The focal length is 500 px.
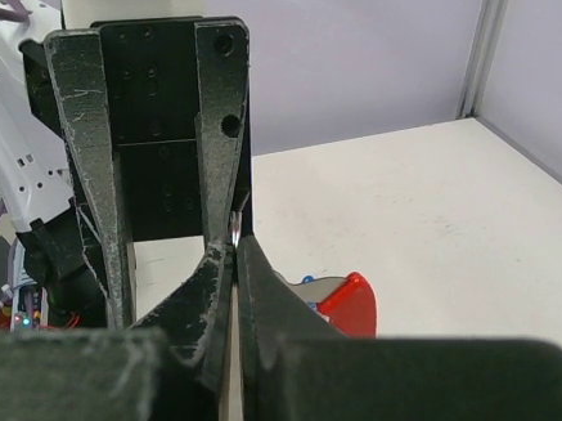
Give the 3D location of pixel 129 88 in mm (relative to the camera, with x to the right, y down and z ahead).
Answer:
(-63, -51, 201)

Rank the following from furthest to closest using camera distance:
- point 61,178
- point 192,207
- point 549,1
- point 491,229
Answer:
point 549,1, point 491,229, point 61,178, point 192,207

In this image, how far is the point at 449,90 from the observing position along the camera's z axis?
3.275 feet

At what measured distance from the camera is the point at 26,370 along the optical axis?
32 mm

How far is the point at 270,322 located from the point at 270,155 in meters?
0.798

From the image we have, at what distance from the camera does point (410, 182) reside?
32.18 inches

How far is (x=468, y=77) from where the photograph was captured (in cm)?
98.4

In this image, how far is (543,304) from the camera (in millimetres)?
631

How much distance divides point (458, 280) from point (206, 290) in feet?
2.002

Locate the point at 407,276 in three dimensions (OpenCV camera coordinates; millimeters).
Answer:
(160, 84, 661)

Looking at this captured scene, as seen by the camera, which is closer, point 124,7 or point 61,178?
point 124,7

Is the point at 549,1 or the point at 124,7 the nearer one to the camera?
the point at 124,7

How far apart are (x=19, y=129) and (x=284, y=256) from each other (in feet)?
1.196

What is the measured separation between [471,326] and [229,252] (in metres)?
0.542

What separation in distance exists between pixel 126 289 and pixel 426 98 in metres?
0.919

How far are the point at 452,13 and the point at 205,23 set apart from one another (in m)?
0.823

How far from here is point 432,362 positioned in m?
0.035

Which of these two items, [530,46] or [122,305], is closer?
[122,305]

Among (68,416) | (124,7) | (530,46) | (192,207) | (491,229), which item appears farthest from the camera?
(530,46)

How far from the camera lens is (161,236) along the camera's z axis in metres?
0.236

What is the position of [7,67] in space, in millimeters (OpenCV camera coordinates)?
(-203, -106, 350)

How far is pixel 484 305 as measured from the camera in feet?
2.056

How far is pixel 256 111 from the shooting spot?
2.922 ft
